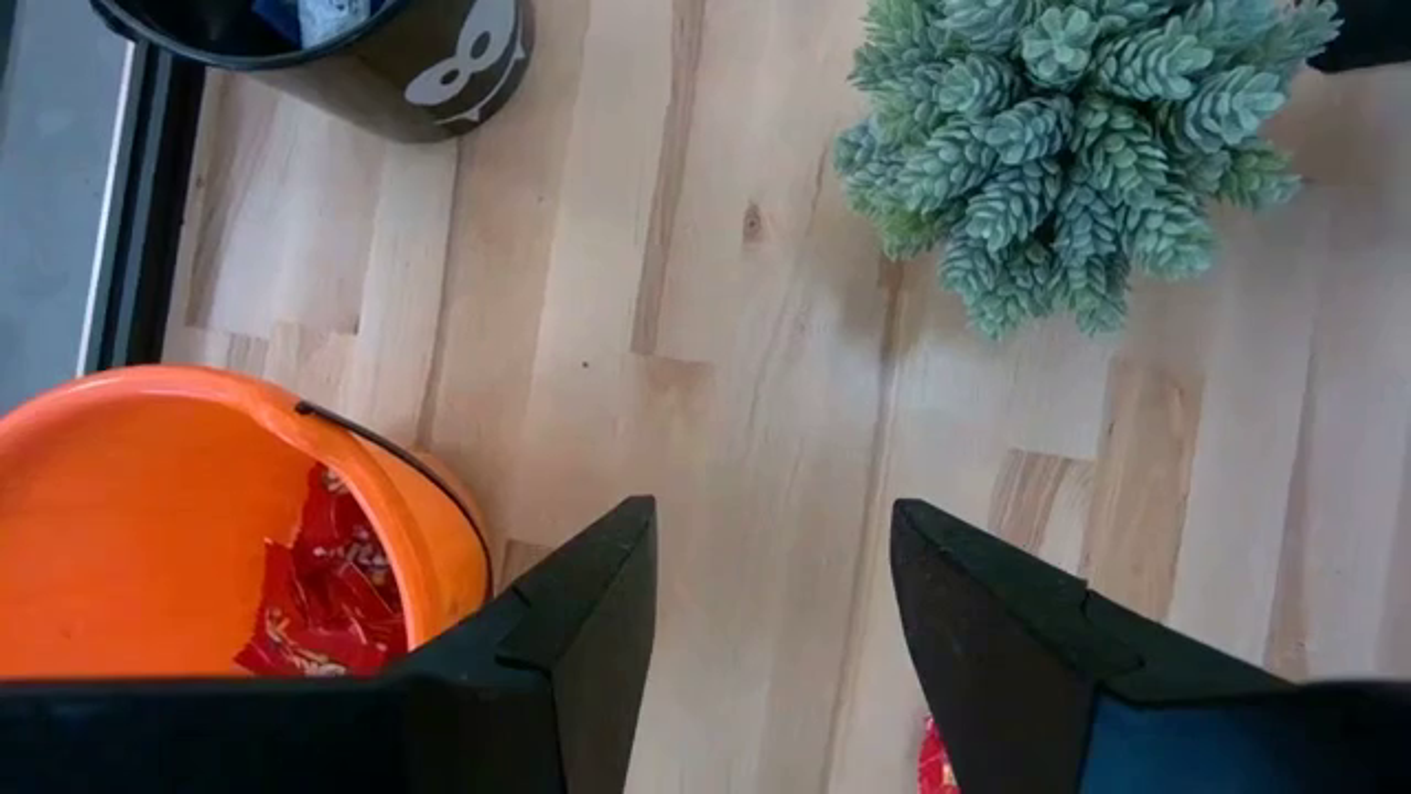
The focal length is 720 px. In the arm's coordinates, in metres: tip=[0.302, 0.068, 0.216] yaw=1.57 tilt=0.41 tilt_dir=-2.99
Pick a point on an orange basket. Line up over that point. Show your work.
Orange basket: pixel (201, 508)
Spot straight below the gripper: (768, 473)
Gap right in the image ≈ -0.224 m
Gap up in the image ≈ -0.011 m
Image right, in the arm's axes = (cos(yaw), sin(yaw)) = (cos(1.57), sin(1.57)) = (0.001, 1.000)
Image up, in the arm's axes = (-sin(yaw), cos(yaw)) = (-1.000, 0.001)
Move = gap right · image right + gap up · image up = -0.224 · (0.001, 1.000) + (-0.011) · (-1.000, 0.001) = (0.011, -0.224) m
Goal = tip + move = (0.302, 0.068) + (0.011, -0.224) = (0.313, -0.156) m
Distance to move = √(0.011² + (-0.224)²) = 0.224 m
Lined up already (within 0.02 m)? 0.224 ≥ 0.02, so no
